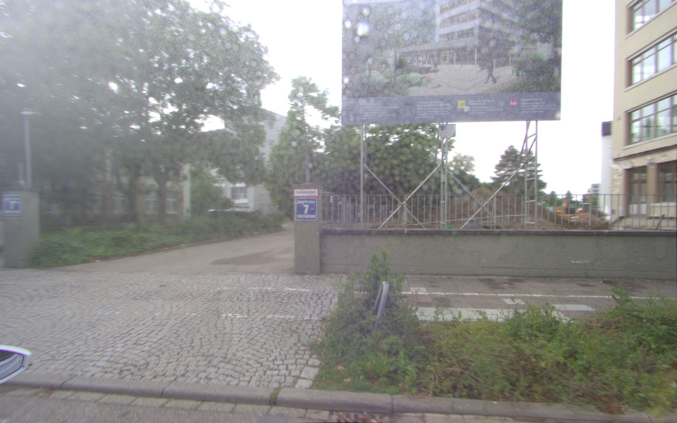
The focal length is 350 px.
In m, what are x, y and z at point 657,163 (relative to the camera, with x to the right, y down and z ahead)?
(21.32, -3.50, 23.21)

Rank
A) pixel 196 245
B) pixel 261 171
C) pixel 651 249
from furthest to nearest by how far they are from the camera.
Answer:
pixel 261 171, pixel 196 245, pixel 651 249

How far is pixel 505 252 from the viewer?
7.45 meters

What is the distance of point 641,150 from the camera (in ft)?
80.1

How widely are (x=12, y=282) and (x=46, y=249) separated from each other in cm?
225

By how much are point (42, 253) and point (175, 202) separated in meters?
30.5

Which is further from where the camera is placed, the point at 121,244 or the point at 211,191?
the point at 211,191

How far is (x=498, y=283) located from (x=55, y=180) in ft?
67.1

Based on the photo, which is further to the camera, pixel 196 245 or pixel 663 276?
pixel 196 245

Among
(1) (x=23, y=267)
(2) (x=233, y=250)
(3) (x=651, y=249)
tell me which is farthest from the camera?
(2) (x=233, y=250)

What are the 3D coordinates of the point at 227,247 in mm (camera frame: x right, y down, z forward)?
(-4411, 1110, 13652)

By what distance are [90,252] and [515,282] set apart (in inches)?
425

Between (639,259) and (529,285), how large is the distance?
2.56 metres

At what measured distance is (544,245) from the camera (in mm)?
7341

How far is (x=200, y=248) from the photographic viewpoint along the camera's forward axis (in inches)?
511

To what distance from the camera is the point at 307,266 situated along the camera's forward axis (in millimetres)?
7852

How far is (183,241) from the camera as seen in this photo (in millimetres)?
13996

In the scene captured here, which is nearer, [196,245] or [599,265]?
[599,265]

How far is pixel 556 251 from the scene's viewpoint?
7.33 m

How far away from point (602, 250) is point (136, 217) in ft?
99.3

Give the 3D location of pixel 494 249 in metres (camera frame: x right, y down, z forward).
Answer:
(3.36, 0.65, 7.47)

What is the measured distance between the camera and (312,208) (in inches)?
307

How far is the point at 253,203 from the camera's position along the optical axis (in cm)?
6505
